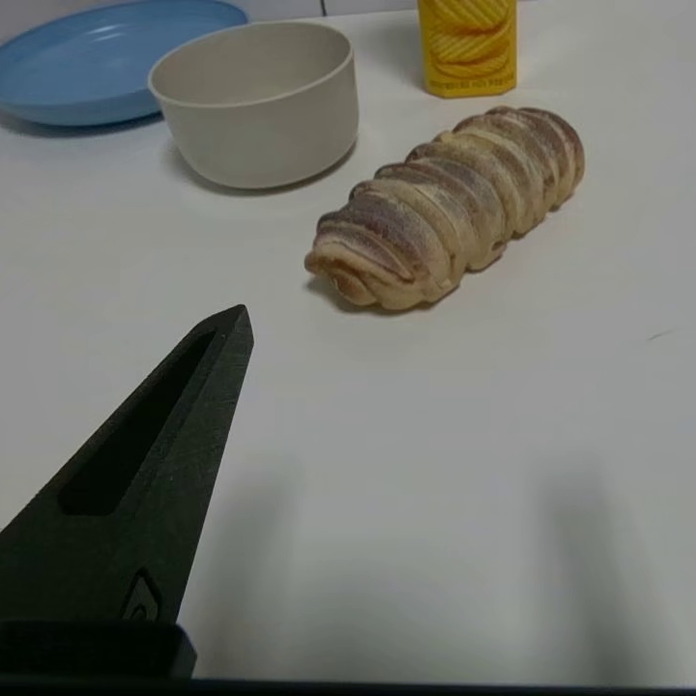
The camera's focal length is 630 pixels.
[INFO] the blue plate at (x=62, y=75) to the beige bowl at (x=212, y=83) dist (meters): 0.199
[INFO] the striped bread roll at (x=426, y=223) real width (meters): 0.061
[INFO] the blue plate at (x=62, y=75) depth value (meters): 0.495
